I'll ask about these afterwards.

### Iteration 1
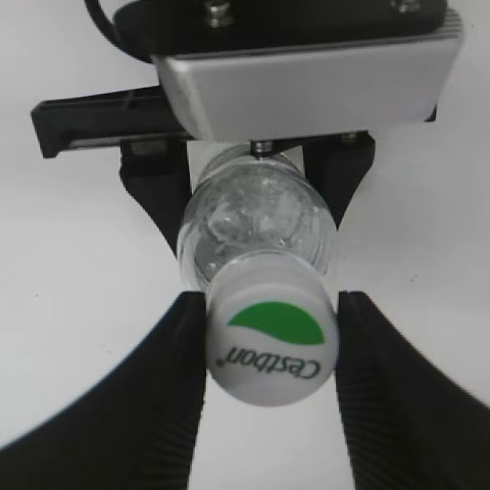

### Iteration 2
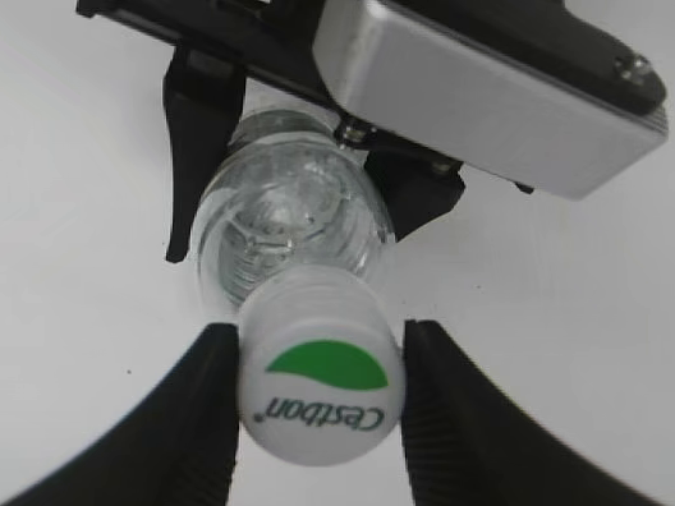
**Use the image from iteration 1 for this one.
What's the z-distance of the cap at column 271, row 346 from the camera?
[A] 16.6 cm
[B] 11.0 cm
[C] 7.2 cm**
[B] 11.0 cm

